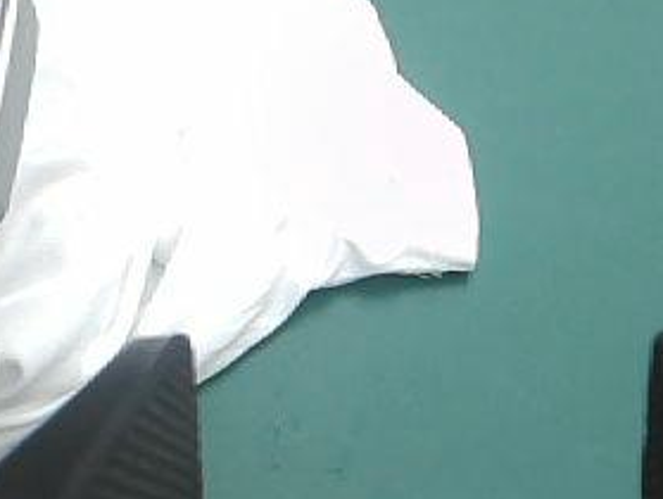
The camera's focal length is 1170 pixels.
Seen from the camera, which is farther off, pixel [600, 402] or pixel [13, 51]? Pixel [600, 402].
what depth is pixel [523, 398] at Approximately 41.2 cm.
What's the distance from my viewpoint to the T-shirt at [191, 46]? Approximately 45.9 cm.
Depth of pixel [554, 79] from the viewer? Approximately 47.4 cm.
how far away is pixel [350, 286] from the camera in this shot Approximately 42.8 cm.
Determine whether pixel [657, 250] is located at a distance greater than 72 cm from the camera. Answer yes or no. No.
Is pixel [193, 264] more than 30 cm from where the picture was taken? Answer yes or no. Yes.
Measure the T-shirt at [191, 46] to pixel [554, 79], straight line. Approximately 14.8 cm.
